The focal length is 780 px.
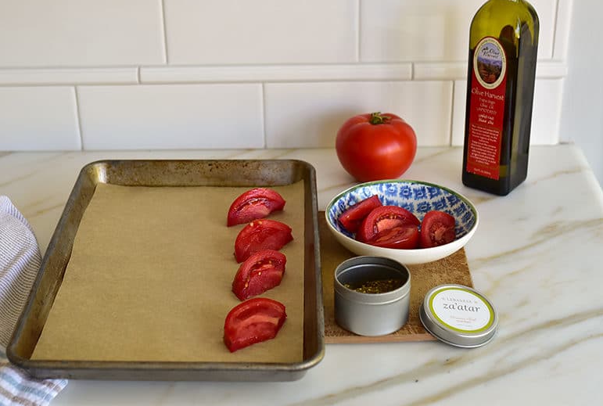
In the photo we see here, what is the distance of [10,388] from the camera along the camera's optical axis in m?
0.69

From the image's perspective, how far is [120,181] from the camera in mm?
1063

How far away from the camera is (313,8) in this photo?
114 centimetres

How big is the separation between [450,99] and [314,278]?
1.68 feet

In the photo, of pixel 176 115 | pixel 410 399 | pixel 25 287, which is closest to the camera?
pixel 410 399

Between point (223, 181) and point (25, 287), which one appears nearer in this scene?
point (25, 287)

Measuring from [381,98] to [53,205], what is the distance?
51 centimetres

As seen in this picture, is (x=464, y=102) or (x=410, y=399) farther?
(x=464, y=102)

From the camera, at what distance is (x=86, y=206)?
100cm

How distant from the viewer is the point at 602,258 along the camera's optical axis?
0.91 metres

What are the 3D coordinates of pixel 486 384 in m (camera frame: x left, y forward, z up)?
(-0.17, 0.72, -0.17)

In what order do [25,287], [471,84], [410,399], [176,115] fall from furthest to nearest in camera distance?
[176,115]
[471,84]
[25,287]
[410,399]

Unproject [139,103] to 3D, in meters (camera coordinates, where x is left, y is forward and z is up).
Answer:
(0.25, 1.20, 0.15)

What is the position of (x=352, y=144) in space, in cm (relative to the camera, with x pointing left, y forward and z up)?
(-7, 106, 8)

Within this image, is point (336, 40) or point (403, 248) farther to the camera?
point (336, 40)

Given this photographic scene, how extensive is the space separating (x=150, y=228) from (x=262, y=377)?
0.34 meters

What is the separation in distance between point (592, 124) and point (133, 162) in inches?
27.7

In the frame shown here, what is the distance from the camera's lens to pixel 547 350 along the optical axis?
0.76 metres

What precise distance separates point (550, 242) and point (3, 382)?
25.0 inches

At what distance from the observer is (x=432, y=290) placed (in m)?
0.82

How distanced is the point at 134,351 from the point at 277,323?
138 mm

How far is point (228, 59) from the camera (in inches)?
46.2

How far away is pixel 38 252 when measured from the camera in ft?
2.99
